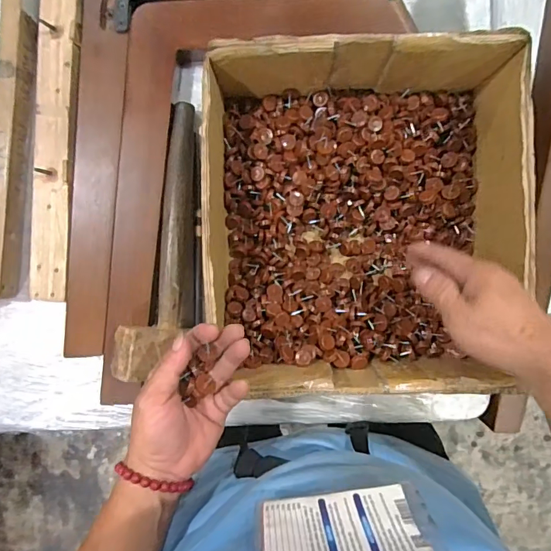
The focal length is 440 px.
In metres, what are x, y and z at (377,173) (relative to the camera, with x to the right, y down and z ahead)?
(0.108, -0.109, 0.472)

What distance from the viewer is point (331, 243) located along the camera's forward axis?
1.637ft

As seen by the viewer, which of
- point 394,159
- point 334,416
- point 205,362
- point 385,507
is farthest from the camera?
point 334,416

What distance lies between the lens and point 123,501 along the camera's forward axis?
336 millimetres

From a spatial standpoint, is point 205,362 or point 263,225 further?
point 263,225

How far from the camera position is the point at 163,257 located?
0.481m

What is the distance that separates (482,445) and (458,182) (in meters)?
1.015

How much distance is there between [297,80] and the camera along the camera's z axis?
17.93 inches

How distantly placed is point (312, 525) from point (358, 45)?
1.260ft

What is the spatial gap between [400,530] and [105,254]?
39.3 cm

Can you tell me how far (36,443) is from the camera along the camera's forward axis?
47.28 inches

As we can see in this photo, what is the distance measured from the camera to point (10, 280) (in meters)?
0.495

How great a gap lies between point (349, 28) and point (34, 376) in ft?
1.776

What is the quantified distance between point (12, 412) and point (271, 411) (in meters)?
0.317

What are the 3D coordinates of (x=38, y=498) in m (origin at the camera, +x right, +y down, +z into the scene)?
(-0.667, 0.627, 1.202)

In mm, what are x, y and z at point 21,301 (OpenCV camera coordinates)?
(-310, 32, 517)

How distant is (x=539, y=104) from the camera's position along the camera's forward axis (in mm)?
420

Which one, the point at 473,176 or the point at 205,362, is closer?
the point at 205,362

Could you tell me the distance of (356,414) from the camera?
0.520 m

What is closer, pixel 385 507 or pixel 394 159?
pixel 385 507

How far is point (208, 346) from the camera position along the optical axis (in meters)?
0.376

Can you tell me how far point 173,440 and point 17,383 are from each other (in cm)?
28.5

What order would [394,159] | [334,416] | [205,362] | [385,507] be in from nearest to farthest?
[385,507] → [205,362] → [394,159] → [334,416]
